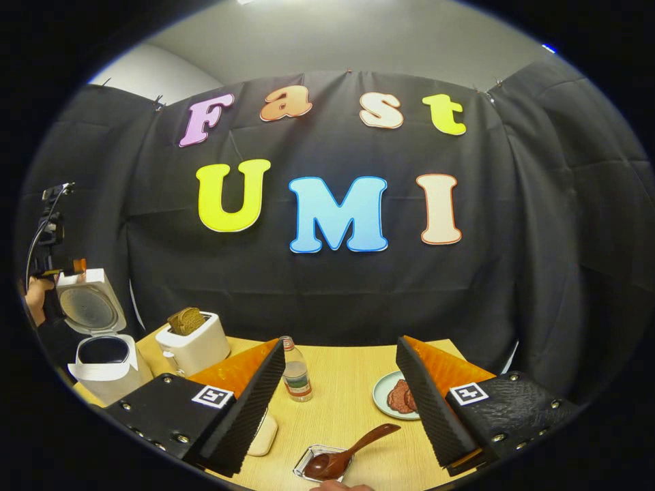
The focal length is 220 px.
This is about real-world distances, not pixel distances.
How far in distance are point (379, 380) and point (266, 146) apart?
955mm

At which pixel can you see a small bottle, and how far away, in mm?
[295,372], 378 mm

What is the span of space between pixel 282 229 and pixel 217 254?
0.287 metres

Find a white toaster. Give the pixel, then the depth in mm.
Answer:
[194,344], 427 mm

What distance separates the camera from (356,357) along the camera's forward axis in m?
0.585

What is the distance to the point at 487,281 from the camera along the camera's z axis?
26.66 inches

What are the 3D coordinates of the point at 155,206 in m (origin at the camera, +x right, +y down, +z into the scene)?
(-0.748, -0.196, 0.718)

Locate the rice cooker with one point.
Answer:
(102,368)

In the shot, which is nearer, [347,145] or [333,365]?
[333,365]

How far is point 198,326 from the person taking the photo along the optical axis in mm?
489

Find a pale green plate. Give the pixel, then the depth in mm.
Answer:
(381,392), 404 mm

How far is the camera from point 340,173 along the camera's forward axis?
0.744 m

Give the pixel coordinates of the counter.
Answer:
(344, 402)

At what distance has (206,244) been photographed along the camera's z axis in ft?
2.571

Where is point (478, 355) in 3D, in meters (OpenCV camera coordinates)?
(0.620, 0.520, 0.636)

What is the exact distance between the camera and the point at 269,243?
2.519 feet

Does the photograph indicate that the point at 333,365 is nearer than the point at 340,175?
Yes

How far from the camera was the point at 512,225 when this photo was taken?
639 mm

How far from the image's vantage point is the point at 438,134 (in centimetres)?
71.0

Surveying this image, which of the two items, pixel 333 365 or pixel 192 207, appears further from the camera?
pixel 192 207

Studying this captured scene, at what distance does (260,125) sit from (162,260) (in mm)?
781

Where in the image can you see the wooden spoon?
(348, 453)

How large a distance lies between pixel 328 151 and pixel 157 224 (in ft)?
2.596
